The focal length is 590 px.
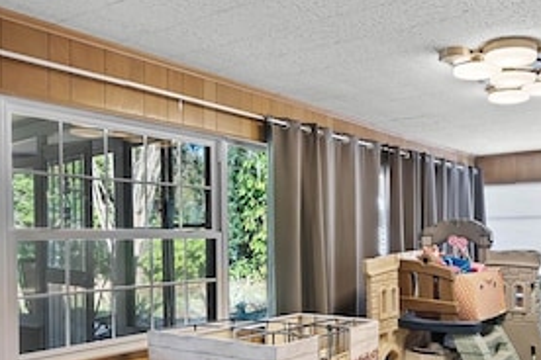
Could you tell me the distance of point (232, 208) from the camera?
14.6ft

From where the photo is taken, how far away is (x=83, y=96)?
133 inches

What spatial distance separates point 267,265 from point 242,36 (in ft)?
5.61

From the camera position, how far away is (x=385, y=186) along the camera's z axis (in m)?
5.54

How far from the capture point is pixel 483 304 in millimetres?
4248

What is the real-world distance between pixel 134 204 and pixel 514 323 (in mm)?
3130

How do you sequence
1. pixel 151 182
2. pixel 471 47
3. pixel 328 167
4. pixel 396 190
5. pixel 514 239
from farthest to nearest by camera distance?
pixel 514 239, pixel 396 190, pixel 328 167, pixel 151 182, pixel 471 47

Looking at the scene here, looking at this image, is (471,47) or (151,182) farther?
(151,182)

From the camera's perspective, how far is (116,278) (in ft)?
11.8

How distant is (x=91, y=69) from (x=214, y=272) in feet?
4.67

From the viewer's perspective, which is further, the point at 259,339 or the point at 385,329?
the point at 385,329

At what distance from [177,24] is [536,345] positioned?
3.63m

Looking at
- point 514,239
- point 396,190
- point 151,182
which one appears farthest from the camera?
point 514,239

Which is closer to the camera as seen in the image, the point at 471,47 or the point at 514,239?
the point at 471,47

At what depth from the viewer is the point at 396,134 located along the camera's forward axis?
220 inches

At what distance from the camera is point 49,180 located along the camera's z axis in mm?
3387

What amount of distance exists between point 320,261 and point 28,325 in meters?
1.94

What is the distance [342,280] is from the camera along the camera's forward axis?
4.70m

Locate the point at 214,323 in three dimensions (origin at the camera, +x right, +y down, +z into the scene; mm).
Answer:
(-312, 859, 3551)

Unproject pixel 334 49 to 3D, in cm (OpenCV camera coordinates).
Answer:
(37, -71, 331)

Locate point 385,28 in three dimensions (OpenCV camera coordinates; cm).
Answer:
(58, -74, 294)

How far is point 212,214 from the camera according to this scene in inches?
160

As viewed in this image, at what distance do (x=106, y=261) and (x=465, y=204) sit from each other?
4.37 metres
